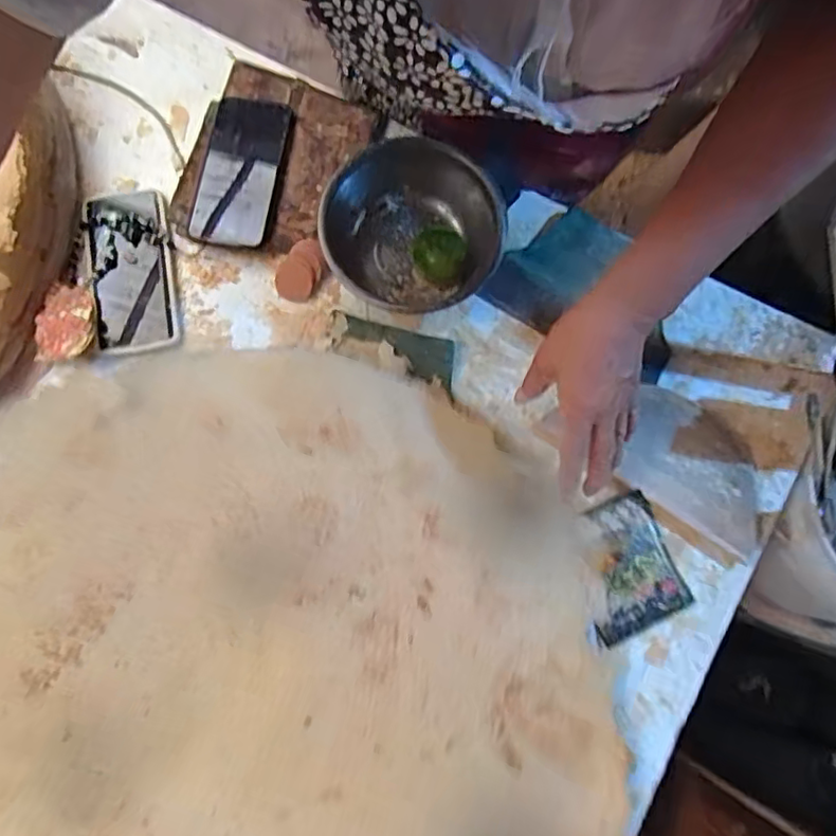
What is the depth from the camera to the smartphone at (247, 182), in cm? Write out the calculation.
Opposite edges: (258, 99), (223, 247)
Real span across the line of sight ≈ 14.9 cm
Apparent span = √((258 - 223)² + (247 - 99)²) = 152 px
Focal length ≈ 630 px
Depth = focal length × real span / apparent span = 630 × 14.9 / 152 = 61.8 cm
